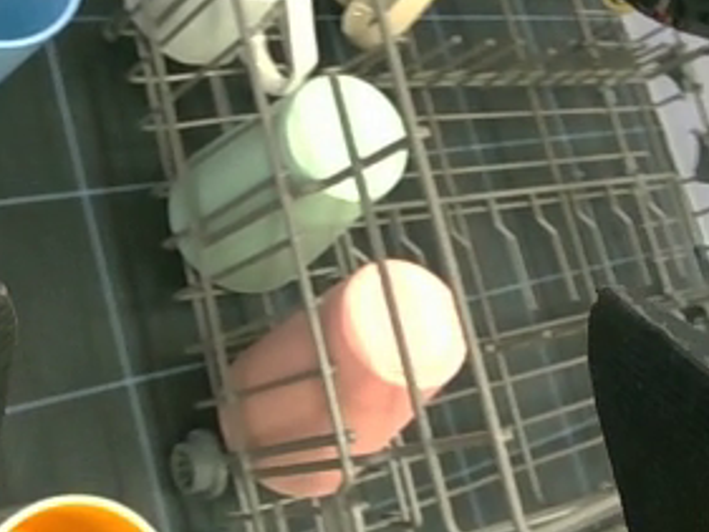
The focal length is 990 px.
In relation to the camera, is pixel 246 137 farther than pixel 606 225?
No

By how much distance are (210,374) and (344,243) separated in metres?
0.142

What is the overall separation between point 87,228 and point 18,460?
0.425ft

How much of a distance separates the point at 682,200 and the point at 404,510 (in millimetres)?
402

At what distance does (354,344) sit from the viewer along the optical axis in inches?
16.48

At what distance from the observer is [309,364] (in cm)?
44.1

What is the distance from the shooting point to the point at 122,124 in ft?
1.887

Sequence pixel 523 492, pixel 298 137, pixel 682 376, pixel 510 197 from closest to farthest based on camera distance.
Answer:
1. pixel 682 376
2. pixel 298 137
3. pixel 523 492
4. pixel 510 197

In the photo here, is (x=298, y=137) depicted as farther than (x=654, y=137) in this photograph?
No

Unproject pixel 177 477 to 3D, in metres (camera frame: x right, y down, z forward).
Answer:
(-0.093, 0.111, 0.528)

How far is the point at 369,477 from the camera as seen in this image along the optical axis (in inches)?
23.34

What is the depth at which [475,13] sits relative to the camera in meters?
0.790

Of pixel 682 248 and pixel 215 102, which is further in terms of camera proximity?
pixel 682 248

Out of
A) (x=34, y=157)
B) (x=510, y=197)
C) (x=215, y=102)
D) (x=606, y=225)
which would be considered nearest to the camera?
(x=34, y=157)

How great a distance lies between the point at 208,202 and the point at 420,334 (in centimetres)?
13.1

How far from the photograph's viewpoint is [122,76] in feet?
1.913

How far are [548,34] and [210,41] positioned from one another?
15.98 inches

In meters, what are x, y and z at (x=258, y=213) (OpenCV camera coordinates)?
(-0.044, -0.025, 0.449)

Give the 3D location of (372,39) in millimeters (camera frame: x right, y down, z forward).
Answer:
(11, -141, 606)

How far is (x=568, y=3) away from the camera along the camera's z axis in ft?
2.840

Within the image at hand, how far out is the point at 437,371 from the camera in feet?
1.390

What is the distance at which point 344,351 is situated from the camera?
16.58 inches

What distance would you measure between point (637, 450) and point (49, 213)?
456 mm
